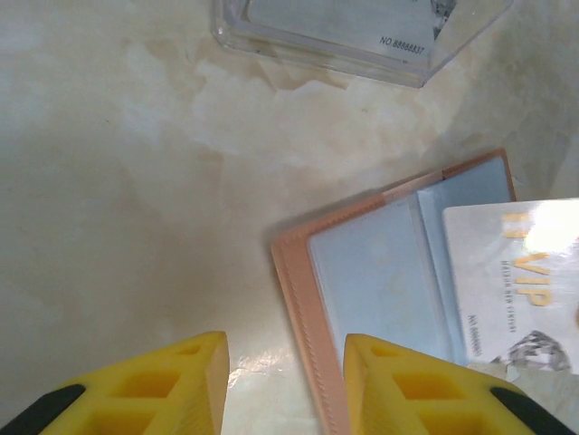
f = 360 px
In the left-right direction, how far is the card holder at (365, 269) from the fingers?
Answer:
Around 33 mm to the right.
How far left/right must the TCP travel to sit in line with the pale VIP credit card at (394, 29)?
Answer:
43 mm to the right, roughly.
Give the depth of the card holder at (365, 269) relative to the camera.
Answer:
Looks like 148 mm.
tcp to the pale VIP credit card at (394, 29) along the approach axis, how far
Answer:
92 mm in the pointing direction.
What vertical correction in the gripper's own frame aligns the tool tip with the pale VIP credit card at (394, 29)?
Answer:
The gripper should go 79 mm up.
